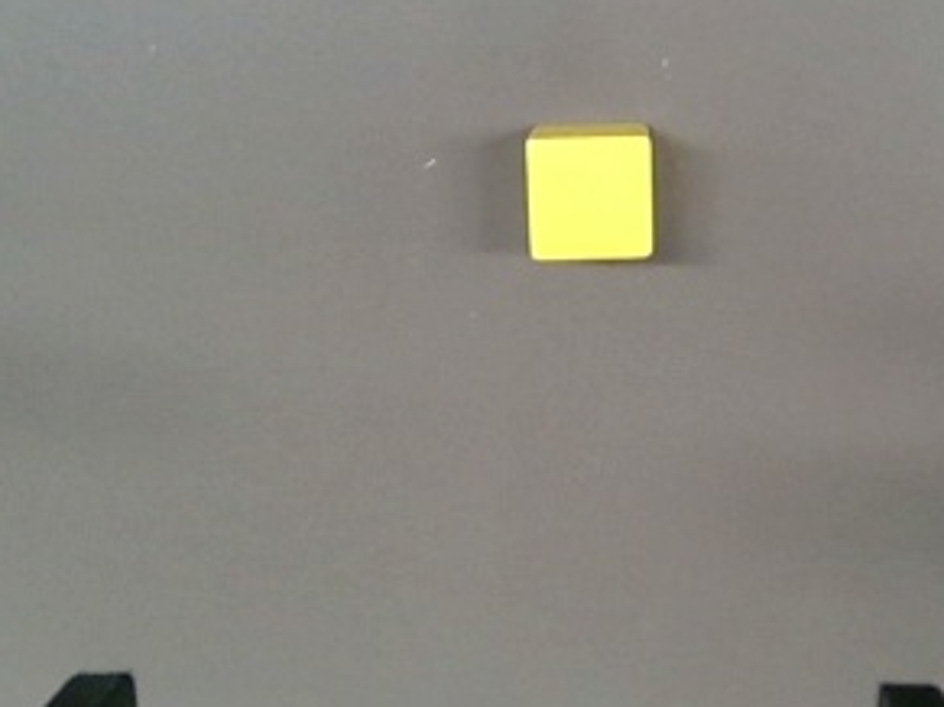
Edge to edge, the yellow block spans 1.9 in.
The z-distance from the camera to the yellow block is 19.7 in.
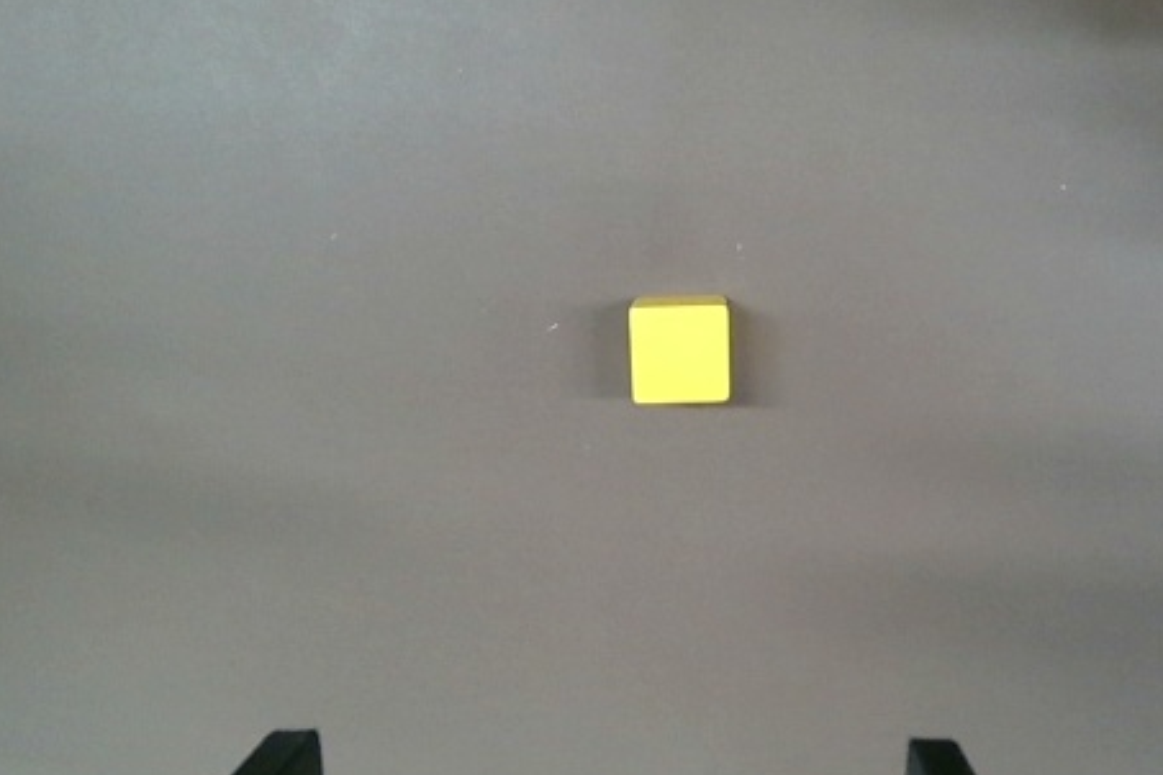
The z-distance from the camera to the yellow block is 19.7 in.
